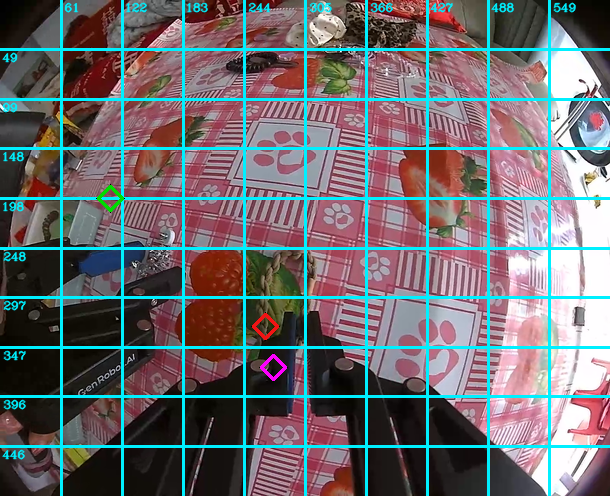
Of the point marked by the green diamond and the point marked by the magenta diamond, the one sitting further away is the point marked by the green diamond.
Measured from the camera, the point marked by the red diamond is 14 centimeters away.
